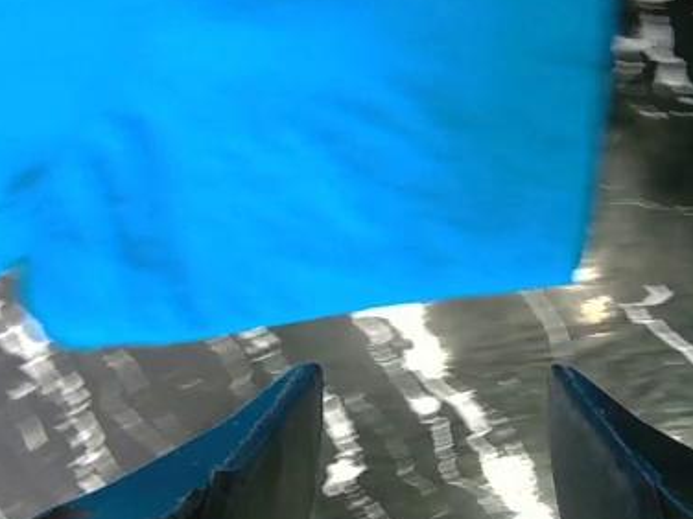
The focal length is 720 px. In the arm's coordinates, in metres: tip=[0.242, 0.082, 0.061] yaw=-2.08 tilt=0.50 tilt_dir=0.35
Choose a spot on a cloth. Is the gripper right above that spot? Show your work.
Cloth: pixel (218, 87)
Going straight down, the gripper lands at: (508, 268)
Gap right in the picture ≈ -0.082 m
Gap up in the picture ≈ 0.040 m
Picture right, in the arm's axes = (cos(yaw), sin(yaw)) = (cos(-2.08), sin(-2.08)) = (-0.487, -0.873)
Picture up, in the arm's axes = (-sin(yaw), cos(yaw)) = (0.873, -0.487)
Move = gap right * picture right + gap up * picture up = -0.082 * (-0.487, -0.873) + 0.040 * (0.873, -0.487) = (0.075, 0.052) m
Target = tip + move = (0.242, 0.082) + (0.075, 0.052) = (0.317, 0.134) m
Length of the move = sqrt(0.075^2 + 0.052^2) = 0.091 m
Lined up (within 0.02 m)? 0.091 >= 0.02, so no
